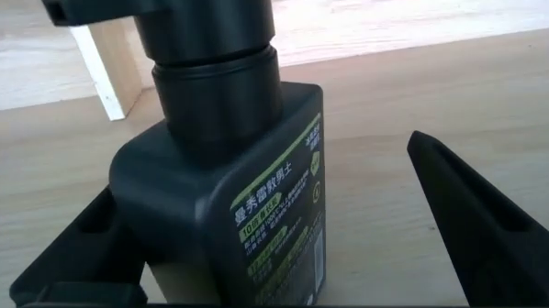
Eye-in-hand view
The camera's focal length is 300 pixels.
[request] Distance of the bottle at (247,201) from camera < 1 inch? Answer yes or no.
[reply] no
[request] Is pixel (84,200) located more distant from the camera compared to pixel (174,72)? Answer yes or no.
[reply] yes
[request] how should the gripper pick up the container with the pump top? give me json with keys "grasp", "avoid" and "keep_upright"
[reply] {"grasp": "close the fingers around opposite sides of the body", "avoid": "pressing down on the pump head", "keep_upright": true}
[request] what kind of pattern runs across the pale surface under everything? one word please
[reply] woodgrain
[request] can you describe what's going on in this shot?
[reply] a black pump bottle with white and green printing on its side stands on a pale wooden surface, close to the camera. dark gripper fingers reach in from the lower left and right, with the bottle between them. there's a light wooden piece standing behind it at the upper left.
